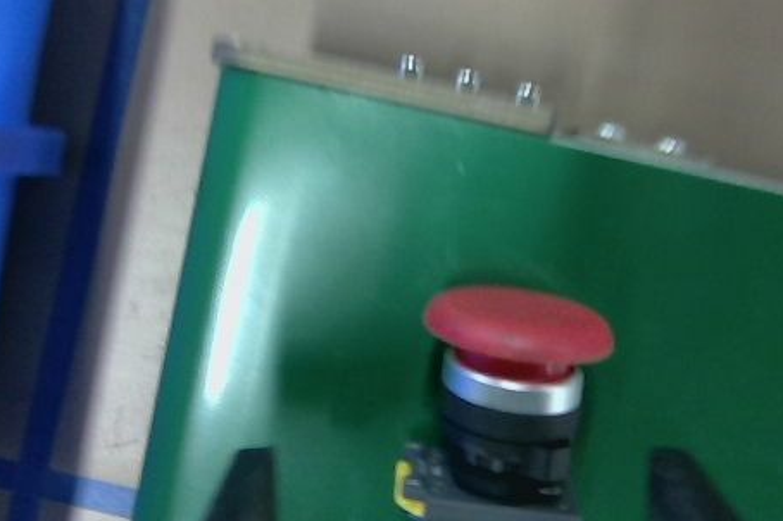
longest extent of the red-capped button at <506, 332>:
4.4 centimeters
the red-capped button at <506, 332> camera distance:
17.6 centimeters
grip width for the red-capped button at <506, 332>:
2.1 centimeters
